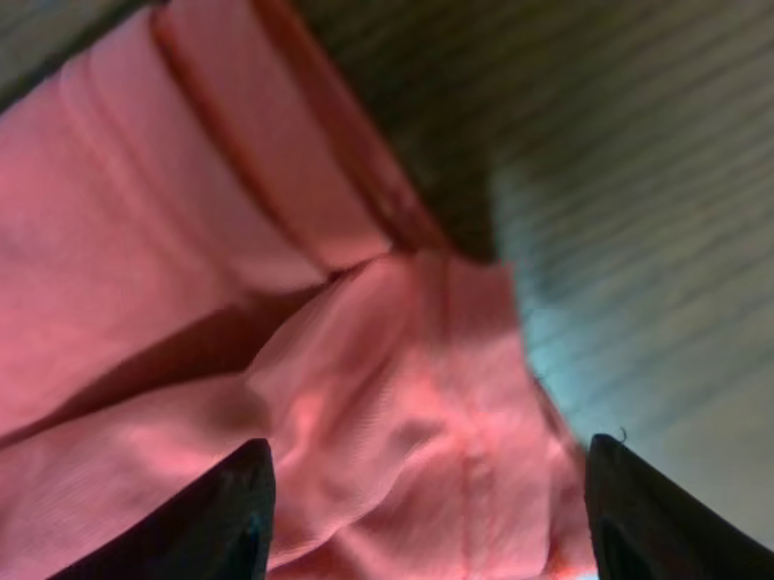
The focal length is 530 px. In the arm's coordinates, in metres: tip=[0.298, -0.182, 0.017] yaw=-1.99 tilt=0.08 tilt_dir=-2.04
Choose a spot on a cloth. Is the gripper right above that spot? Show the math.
Cloth: at (195, 292)
Spot straight below the gripper: (422, 457)
Error right in the image ≈ -0.039 m
Error up in the image ≈ 0.032 m
Image right, in the arm's axes = (cos(yaw), sin(yaw)) = (cos(-1.99), sin(-1.99)) = (-0.407, -0.913)
Image up, in the arm's axes = (-sin(yaw), cos(yaw)) = (0.913, -0.407)
Move = error right * image right + error up * image up = -0.039 * (-0.407, -0.913) + 0.032 * (0.913, -0.407) = (0.045, 0.023) m
Target = tip + move = (0.298, -0.182) + (0.045, 0.023) = (0.343, -0.159) m
Distance to move = sqrt(0.045^2 + 0.023^2) = 0.051 m
Lined up (within 0.02 m)? 0.051 >= 0.02, so no
